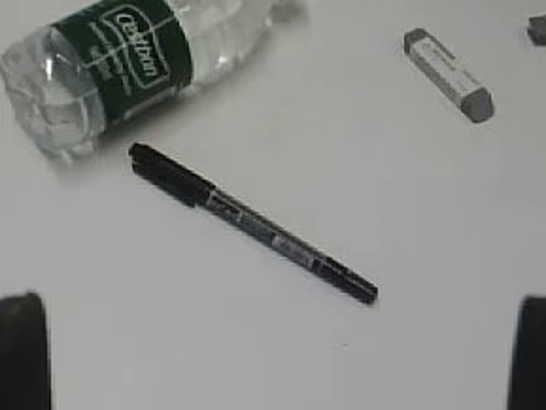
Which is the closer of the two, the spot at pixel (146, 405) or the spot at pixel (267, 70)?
the spot at pixel (146, 405)
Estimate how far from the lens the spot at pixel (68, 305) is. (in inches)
16.5 inches
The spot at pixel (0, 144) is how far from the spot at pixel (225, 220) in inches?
4.8 inches
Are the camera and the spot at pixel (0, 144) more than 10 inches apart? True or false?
true
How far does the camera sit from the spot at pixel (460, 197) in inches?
18.6 inches
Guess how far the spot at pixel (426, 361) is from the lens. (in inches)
16.6 inches
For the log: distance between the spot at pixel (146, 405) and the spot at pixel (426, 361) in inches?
4.9 inches
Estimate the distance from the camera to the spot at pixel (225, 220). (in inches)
17.7 inches
